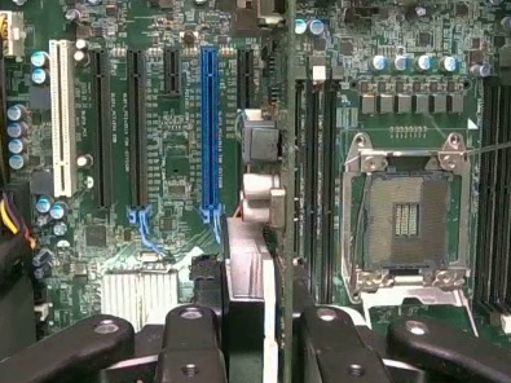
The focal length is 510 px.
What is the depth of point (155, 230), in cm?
29.6
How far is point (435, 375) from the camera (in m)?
0.10
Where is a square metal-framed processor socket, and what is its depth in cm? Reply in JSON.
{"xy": [404, 219], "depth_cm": 30.0}
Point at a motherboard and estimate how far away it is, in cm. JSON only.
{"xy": [414, 69], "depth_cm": 29.2}
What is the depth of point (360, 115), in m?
0.29
